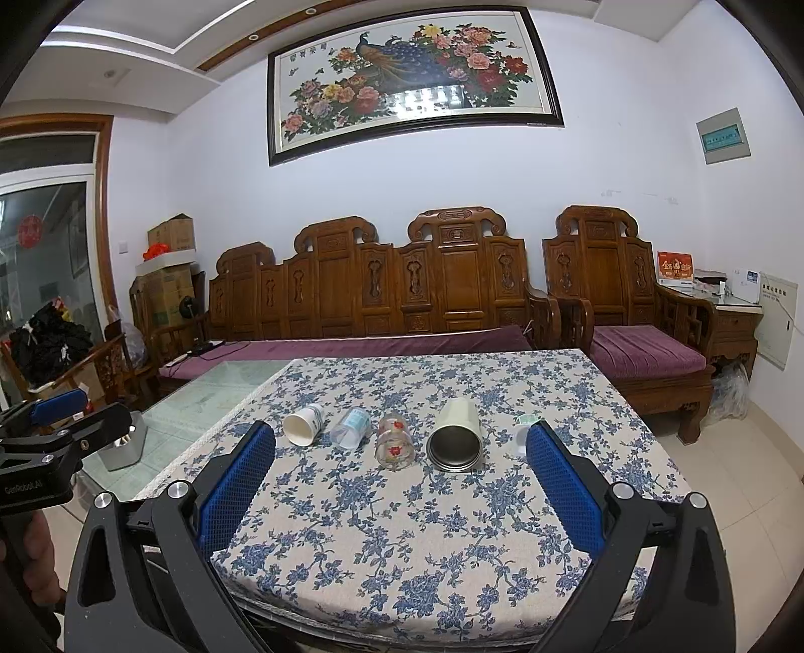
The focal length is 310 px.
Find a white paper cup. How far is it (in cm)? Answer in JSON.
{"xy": [300, 427], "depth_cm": 57.6}
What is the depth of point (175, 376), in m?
1.39
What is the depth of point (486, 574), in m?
0.28
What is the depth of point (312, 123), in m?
1.54
